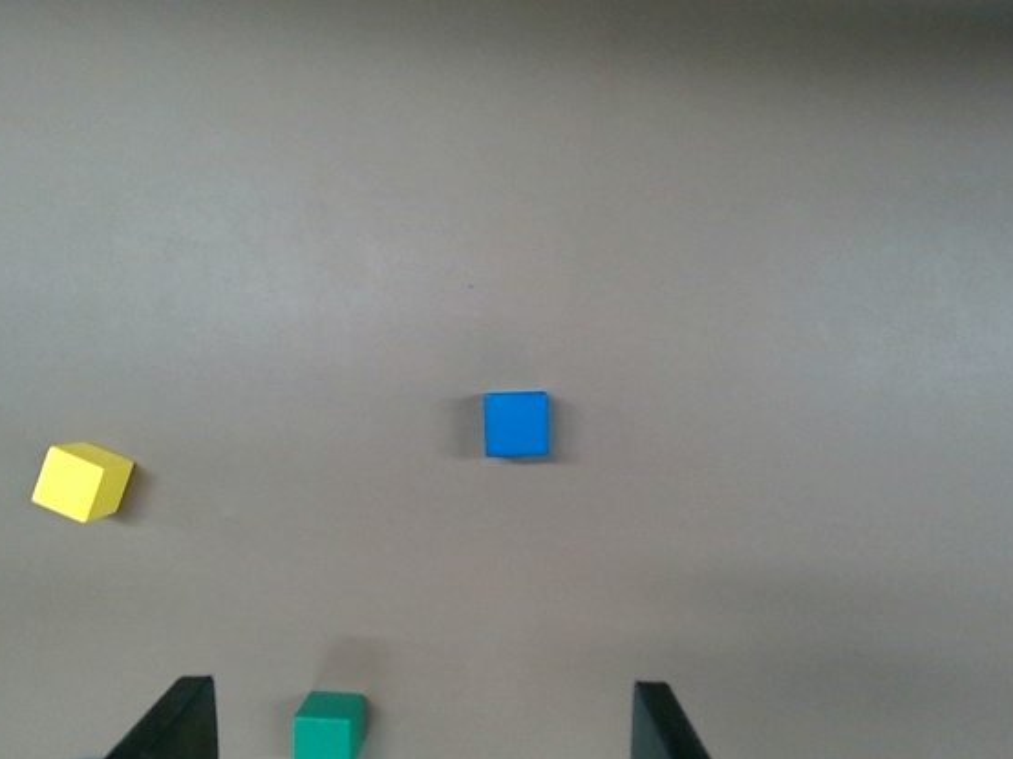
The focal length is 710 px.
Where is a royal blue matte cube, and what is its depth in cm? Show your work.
Position in the image: (516, 412)
Endpoints: (485, 424), (549, 424)
Size in pixels = 549 - 485 = 64 px
Real size ~ 4.9 cm
Distance = focal length * real size / size in pixels = 710 * 4.9 / 64 = 54.4 cm
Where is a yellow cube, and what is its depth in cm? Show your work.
Position in the image: (81, 483)
Endpoints: (70, 519), (95, 444)
Size in pixels = sqrt((95 - 70)**2 + (519 - 444)**2) = 79 px
Real size ~ 6.9 cm
Distance = focal length * real size / size in pixels = 710 * 6.9 / 79 = 62.0 cm
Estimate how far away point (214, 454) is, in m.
0.617
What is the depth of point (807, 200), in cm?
56.9
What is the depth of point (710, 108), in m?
0.567
